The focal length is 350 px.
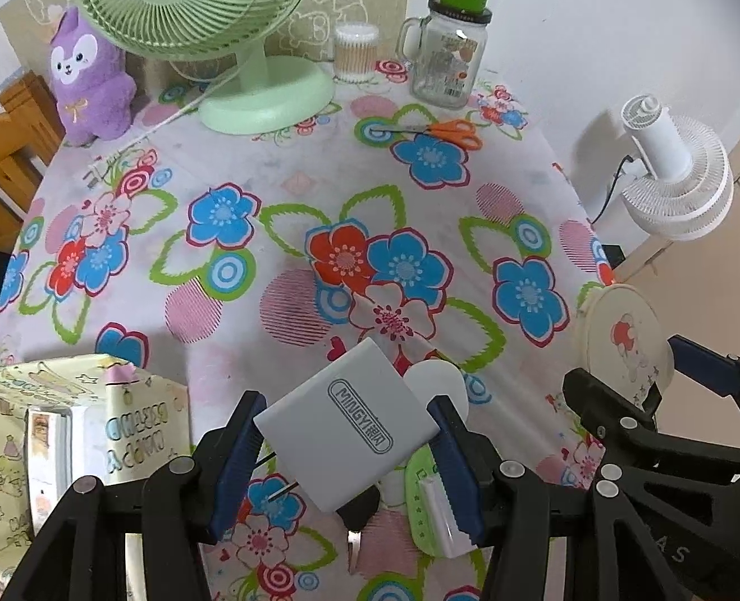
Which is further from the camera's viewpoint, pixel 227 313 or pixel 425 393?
pixel 227 313

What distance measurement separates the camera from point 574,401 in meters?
0.13

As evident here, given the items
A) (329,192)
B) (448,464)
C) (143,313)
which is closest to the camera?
(448,464)

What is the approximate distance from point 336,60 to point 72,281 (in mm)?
416

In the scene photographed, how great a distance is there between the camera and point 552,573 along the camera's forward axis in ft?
0.61

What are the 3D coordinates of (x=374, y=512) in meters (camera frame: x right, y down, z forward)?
(0.006, 0.144, 0.204)

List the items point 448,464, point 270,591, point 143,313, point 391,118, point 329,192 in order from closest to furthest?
point 448,464
point 270,591
point 143,313
point 329,192
point 391,118

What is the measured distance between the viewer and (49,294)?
24.6 centimetres

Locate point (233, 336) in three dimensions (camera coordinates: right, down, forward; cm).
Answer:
(-10.4, 2.7, 24.9)

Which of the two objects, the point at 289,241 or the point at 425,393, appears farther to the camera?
the point at 289,241

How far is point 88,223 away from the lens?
0.28 meters

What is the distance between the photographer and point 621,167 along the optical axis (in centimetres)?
49.0

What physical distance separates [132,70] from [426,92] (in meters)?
0.43

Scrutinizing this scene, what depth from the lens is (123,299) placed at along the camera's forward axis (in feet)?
0.83

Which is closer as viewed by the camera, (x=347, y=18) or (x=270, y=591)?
(x=270, y=591)

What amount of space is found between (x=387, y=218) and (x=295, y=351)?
143 millimetres

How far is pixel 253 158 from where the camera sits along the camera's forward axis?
327 millimetres

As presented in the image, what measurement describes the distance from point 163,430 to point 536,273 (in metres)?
0.32

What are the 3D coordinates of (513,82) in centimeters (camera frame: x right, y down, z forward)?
(26.4, -39.1, 49.1)

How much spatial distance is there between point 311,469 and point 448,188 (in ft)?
0.98

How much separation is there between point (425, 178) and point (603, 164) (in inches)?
27.62

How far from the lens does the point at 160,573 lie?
3.6 centimetres

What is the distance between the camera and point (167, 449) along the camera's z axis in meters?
0.17
